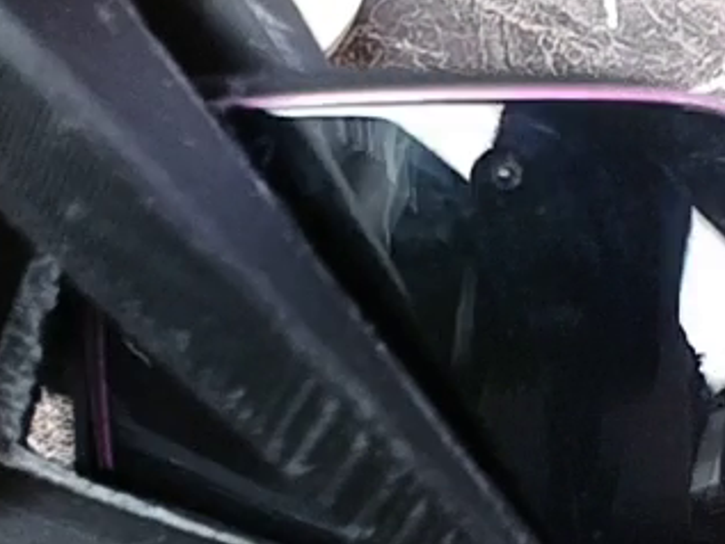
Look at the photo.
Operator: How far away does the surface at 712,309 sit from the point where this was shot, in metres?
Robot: About 0.071 metres
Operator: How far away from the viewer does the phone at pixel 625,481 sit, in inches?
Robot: About 2.9 inches
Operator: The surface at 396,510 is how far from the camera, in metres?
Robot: About 0.063 metres
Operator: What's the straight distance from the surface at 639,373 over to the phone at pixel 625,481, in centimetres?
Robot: About 1.1 centimetres
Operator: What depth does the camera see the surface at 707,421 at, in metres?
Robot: About 0.071 metres
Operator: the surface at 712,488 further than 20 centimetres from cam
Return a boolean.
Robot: False
